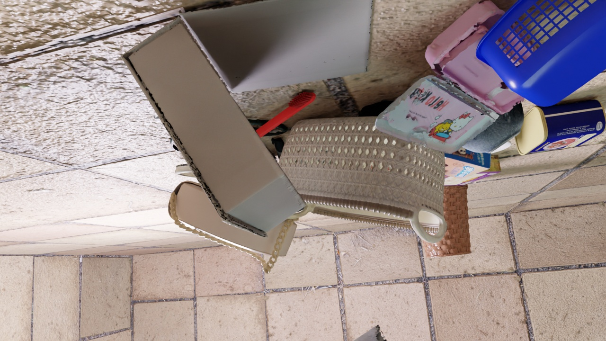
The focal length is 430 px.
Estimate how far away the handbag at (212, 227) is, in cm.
77.3
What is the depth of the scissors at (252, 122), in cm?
63.2
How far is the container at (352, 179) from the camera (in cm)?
60.6
